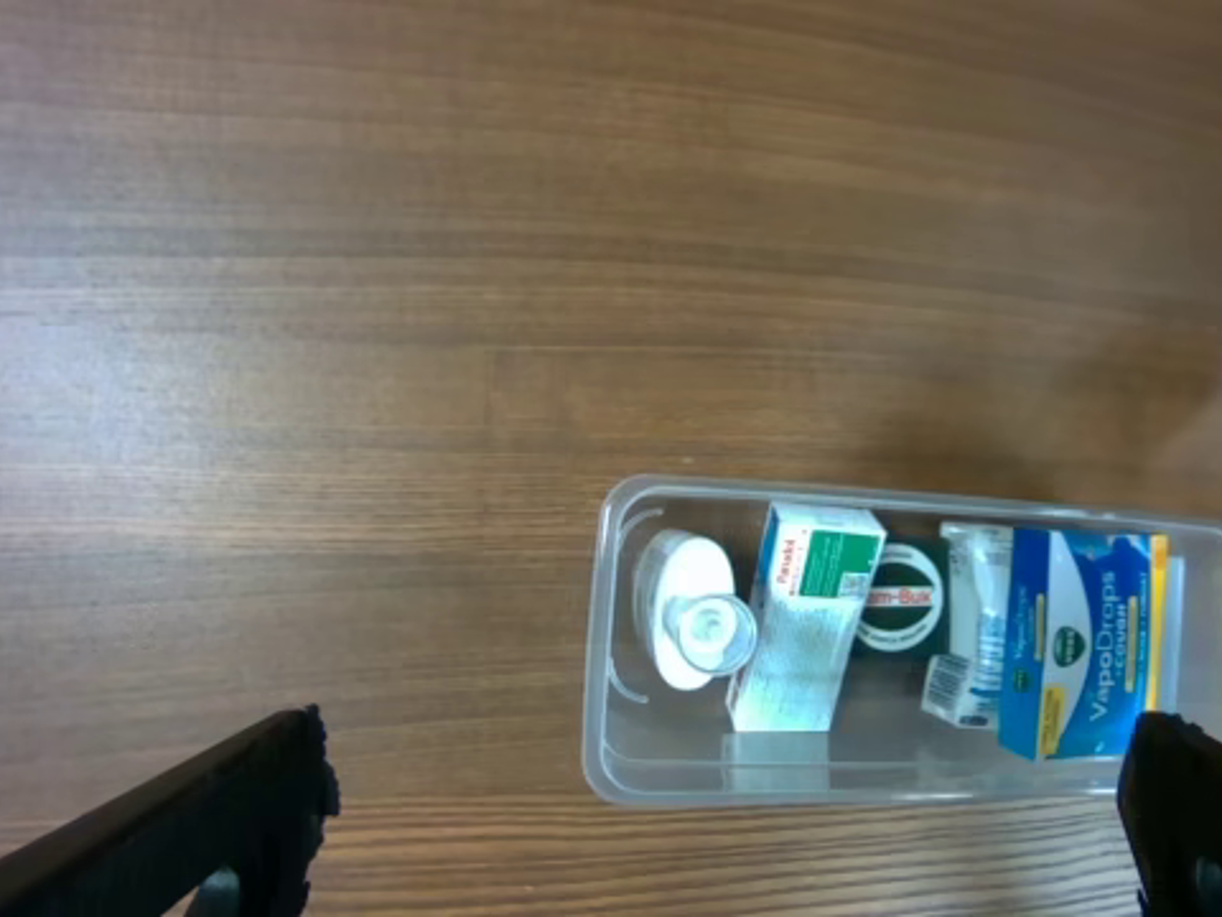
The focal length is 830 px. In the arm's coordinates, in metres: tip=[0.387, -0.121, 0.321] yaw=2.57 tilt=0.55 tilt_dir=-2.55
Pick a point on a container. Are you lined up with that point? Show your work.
Container: at (678, 780)
Spot straight below the gripper: (571, 555)
Offset right in the picture ≈ 0.058 m
Offset up in the picture ≈ -0.117 m
Picture right, in the arm's axes = (cos(yaw), sin(yaw)) = (cos(2.57), sin(2.57)) = (-0.841, 0.541)
Picture up, in the arm's axes = (-sin(yaw), cos(yaw)) = (-0.541, -0.841)
Move = offset right × picture right + offset up × picture up = 0.058 × (-0.841, 0.541) + (-0.117) × (-0.541, -0.841) = (0.015, 0.130) m
New position = tip + move = (0.387, -0.121) + (0.015, 0.130) = (0.402, 0.009) m
Distance to move = √(0.015² + 0.130²) = 0.131 m
Lined up (within 0.02 m)? 0.131 ≥ 0.02, so no
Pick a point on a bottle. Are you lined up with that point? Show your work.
Bottle: at (696, 632)
Spot straight below the gripper: (571, 555)
Offset right in the picture ≈ 0.047 m
Offset up in the picture ≈ -0.027 m
Picture right, in the arm's axes = (cos(yaw), sin(yaw)) = (cos(2.57), sin(2.57)) = (-0.841, 0.541)
Picture up, in the arm's axes = (-sin(yaw), cos(yaw)) = (-0.541, -0.841)
Move = offset right × picture right + offset up × picture up = 0.047 × (-0.841, 0.541) + (-0.027) × (-0.541, -0.841) = (-0.025, 0.048) m
New position = tip + move = (0.387, -0.121) + (-0.025, 0.048) = (0.362, -0.073) m
Distance to move = √((-0.025)² + 0.048²) = 0.054 m
Lined up (within 0.02 m)? 0.054 ≥ 0.02, so no
